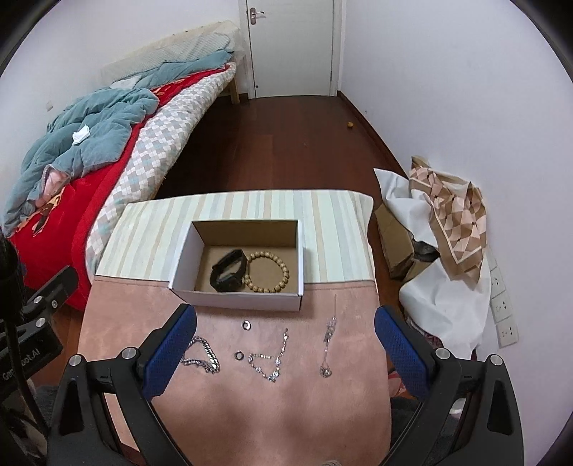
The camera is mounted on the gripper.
<question>Who is nearer to the camera, the open cardboard box located at (236,300) or the surface at (285,91)?</question>
<answer>the open cardboard box located at (236,300)</answer>
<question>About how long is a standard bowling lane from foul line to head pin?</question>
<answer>It is about 18.3 metres, or 60 feet, long.</answer>
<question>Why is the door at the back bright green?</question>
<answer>The door at the back is white, not green.</answer>
<question>What's the camera's distance to the surface at (307,60)?</question>
<answer>1613 mm</answer>
<question>So how far away from us is the spot located at (451,204) in this picture?</question>
<answer>606 mm</answer>
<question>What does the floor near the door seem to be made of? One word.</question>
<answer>Wood</answer>
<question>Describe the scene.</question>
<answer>A robot's or gripper's two dark jaws reach over a table holding an open box and several small pieces of jewellery. A bed with rumpled blue and red bedding is on the left, and a closed white door is at the far end of the room. Some paper or cloth-like items are piled by the wall on the right.</answer>
